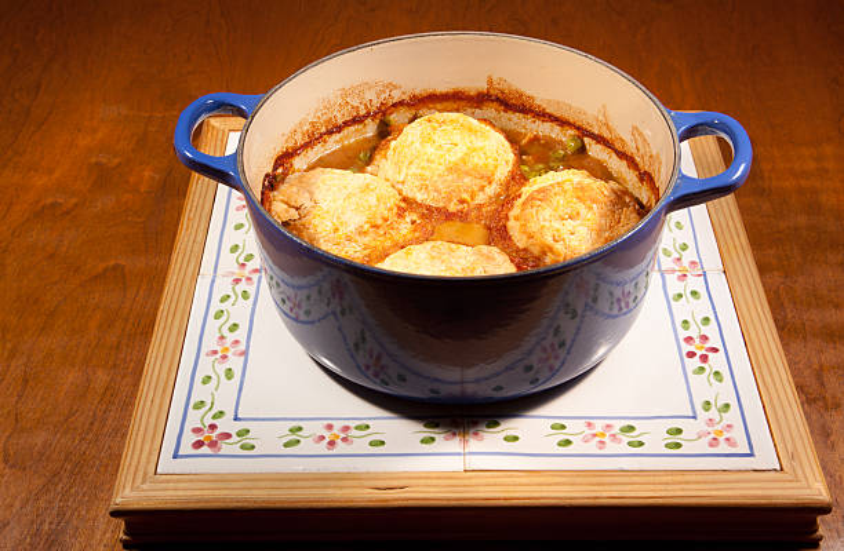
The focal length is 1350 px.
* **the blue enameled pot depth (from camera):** 602 millimetres.
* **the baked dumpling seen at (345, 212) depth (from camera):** 726 millimetres.
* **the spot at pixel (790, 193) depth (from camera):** 925 millimetres.
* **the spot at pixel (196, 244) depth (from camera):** 792 millimetres.
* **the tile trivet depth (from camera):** 672 millimetres.
